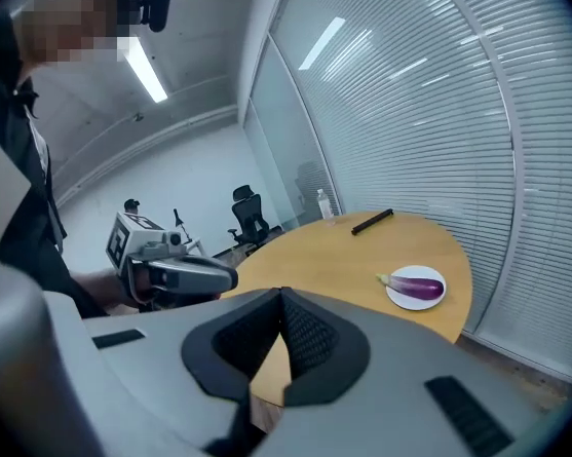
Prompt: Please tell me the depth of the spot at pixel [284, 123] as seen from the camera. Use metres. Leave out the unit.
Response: 1.32

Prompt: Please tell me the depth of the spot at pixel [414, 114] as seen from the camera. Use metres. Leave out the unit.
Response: 0.42

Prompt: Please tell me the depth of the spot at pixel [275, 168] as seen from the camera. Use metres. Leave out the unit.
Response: 2.12

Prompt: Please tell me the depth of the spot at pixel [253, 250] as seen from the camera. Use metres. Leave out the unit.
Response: 2.73

